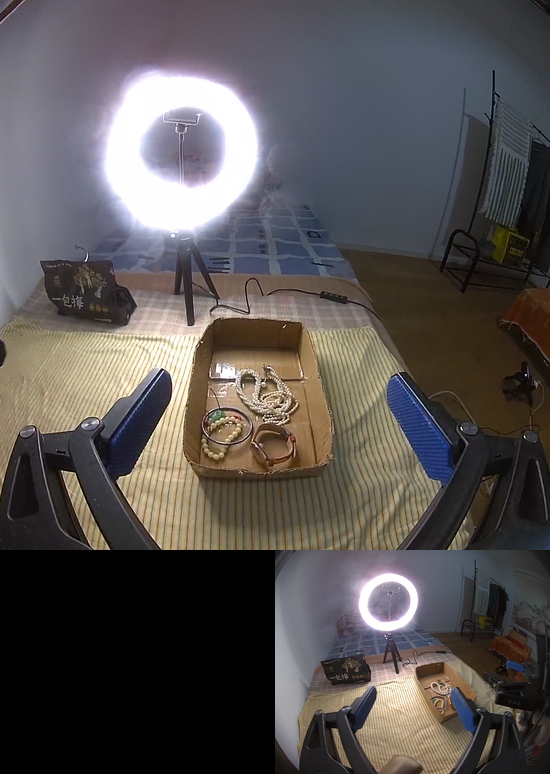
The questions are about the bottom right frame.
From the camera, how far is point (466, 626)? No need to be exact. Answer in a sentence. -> In this image, the depth of point (466, 626) is roughly 186 centimetres.
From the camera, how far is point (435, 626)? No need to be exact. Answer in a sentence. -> In this image, the depth of point (435, 626) is roughly 203 centimetres.
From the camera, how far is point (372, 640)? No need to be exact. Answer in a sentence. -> In this image, the depth of point (372, 640) is roughly 91 centimetres.
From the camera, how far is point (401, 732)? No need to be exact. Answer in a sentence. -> In this image, the depth of point (401, 732) is roughly 28 centimetres.
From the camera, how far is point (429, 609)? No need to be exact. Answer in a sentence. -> In this image, the depth of point (429, 609) is roughly 179 centimetres.
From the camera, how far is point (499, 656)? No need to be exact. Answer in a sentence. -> In this image, the depth of point (499, 656) is roughly 131 centimetres.
